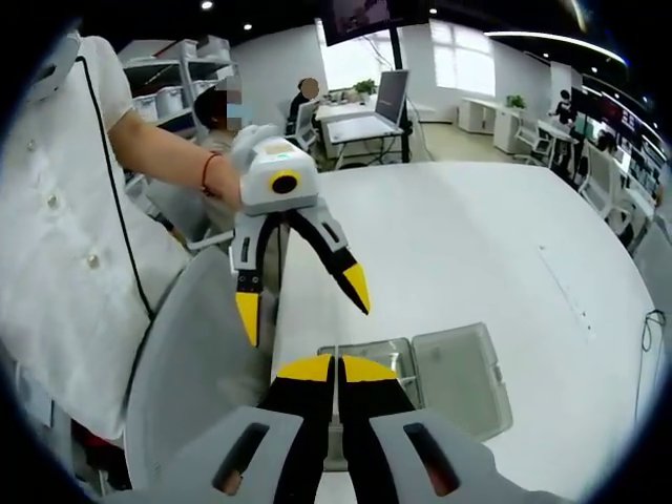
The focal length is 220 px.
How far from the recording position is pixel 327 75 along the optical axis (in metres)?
3.423

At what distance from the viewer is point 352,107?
2076 millimetres

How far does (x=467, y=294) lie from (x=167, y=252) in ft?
1.536

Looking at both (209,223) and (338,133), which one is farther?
(209,223)

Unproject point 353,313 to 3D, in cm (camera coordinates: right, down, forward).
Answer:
(2.6, 9.1, 34.5)

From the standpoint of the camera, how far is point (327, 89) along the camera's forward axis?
11.542 feet

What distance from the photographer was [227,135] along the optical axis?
0.718 meters

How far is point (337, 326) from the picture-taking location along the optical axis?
33.3cm

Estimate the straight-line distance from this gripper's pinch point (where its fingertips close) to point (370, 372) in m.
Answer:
0.041

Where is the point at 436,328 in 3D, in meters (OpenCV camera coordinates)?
(0.151, 0.109, 0.301)

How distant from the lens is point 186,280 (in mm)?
251

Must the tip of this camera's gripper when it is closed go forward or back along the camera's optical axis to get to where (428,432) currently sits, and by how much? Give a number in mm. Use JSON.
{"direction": "back", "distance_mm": 81}

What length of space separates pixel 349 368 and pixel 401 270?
0.319 meters

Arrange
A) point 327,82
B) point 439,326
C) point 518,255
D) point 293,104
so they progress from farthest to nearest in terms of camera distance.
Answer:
point 327,82 → point 293,104 → point 518,255 → point 439,326

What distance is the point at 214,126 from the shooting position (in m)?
0.707

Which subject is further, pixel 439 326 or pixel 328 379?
pixel 439 326

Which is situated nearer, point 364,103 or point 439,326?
point 439,326

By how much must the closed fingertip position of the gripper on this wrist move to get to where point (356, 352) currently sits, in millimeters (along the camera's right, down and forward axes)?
(21, 62, 142)

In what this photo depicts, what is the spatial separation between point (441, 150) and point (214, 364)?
3479mm

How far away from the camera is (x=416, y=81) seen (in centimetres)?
331.1

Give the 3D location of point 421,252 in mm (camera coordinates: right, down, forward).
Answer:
(166, -8, 414)

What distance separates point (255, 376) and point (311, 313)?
0.458ft

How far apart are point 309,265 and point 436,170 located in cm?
54.8

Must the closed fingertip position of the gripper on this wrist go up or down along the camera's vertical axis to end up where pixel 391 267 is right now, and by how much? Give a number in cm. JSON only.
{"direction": "up", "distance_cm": 4.2}

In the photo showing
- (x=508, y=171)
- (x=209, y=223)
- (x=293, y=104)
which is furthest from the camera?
(x=293, y=104)

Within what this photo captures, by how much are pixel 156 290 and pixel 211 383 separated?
0.462 ft

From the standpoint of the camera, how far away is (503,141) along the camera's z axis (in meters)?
2.481
